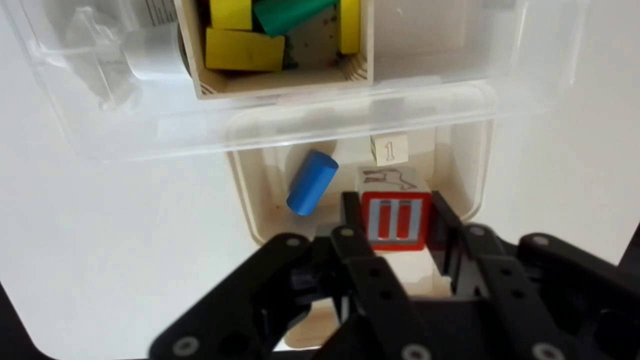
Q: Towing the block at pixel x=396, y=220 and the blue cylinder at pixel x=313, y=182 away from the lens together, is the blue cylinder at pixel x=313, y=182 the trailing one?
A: No
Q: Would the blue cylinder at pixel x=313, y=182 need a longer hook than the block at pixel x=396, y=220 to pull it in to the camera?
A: Yes
